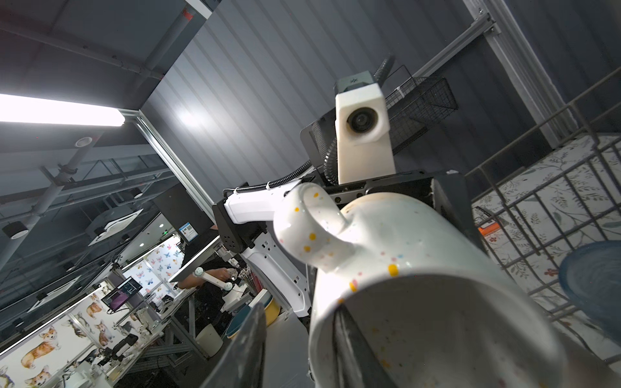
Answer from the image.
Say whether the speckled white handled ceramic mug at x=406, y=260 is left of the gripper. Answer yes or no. no
